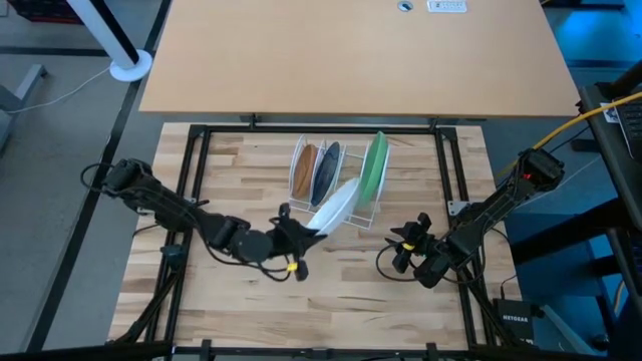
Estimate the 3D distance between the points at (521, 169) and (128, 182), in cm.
85.6
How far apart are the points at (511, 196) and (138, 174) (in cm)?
82.0
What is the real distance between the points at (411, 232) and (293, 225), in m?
0.34
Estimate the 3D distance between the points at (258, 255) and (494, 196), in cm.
62.1
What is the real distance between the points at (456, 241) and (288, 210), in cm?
40.6
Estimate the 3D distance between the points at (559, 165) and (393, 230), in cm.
44.2
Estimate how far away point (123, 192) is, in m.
0.65
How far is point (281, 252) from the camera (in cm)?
71.2
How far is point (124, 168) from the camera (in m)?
0.68
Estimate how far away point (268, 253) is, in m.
0.70
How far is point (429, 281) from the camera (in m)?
0.77
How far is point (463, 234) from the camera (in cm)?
75.1
